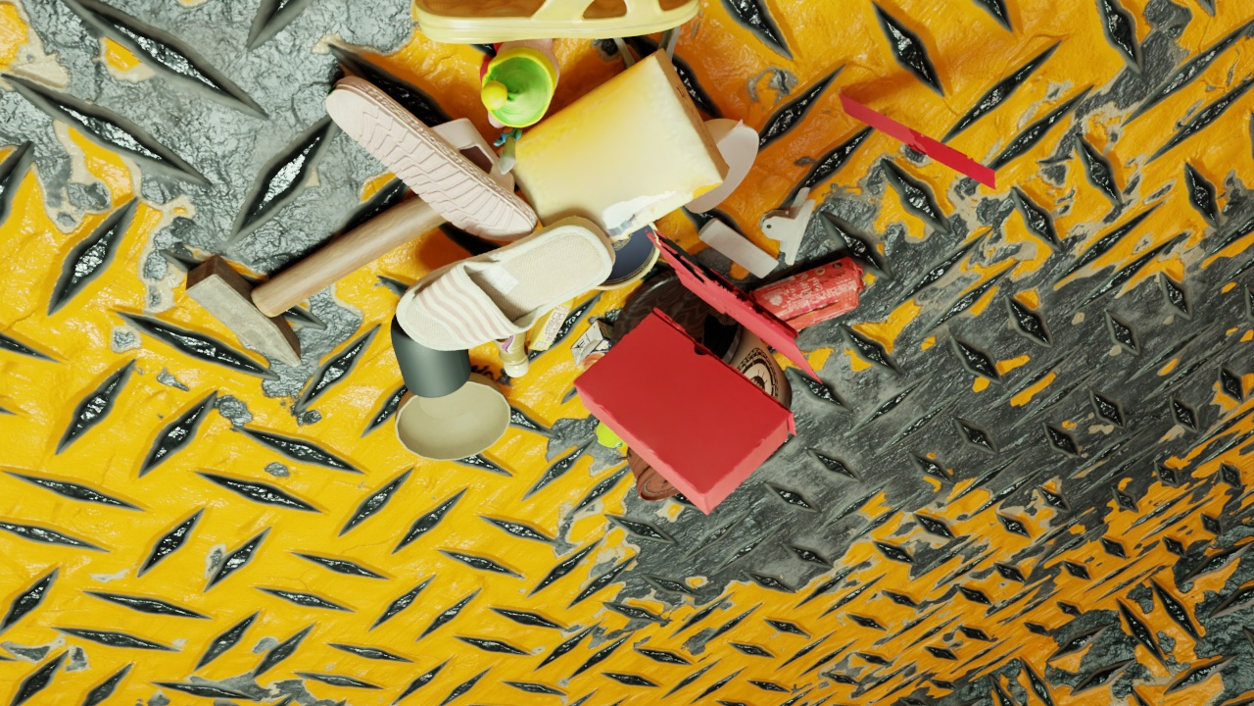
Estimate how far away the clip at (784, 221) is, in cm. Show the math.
Edge pixels: (765, 236), (815, 200)
Actual span ≈ 7.8 cm
Span in pixels = √((815 - 765)² + (236 - 200)²) = 62 px
Focal length ≈ 900 px
Distance = focal length · actual span / span in pixels = 900 · 7.8 / 62 = 113.2 cm
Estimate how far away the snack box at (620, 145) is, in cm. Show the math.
Edge pixels: (529, 203), (696, 108)
Actual span ≈ 19.9 cm
Span in pixels = √((696 - 529)² + (203 - 108)²) = 192 px
Distance = focal length · actual span / span in pixels = 900 · 19.9 / 192 = 93.3 cm
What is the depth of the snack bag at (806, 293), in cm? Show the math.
Edge pixels: (758, 304), (861, 267)
Actual span ≈ 14.7 cm
Span in pixels = √((861 - 758)² + (304 - 267)²) = 109 px
Distance = focal length · actual span / span in pixels = 900 · 14.7 / 109 = 121.4 cm
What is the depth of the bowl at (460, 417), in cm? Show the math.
Edge pixels: (398, 439), (507, 400)
Actual span ≈ 15.4 cm
Span in pixels = √((507 - 398)² + (439 - 400)²) = 116 px
Distance = focal length · actual span / span in pixels = 900 · 15.4 / 116 = 119.5 cm
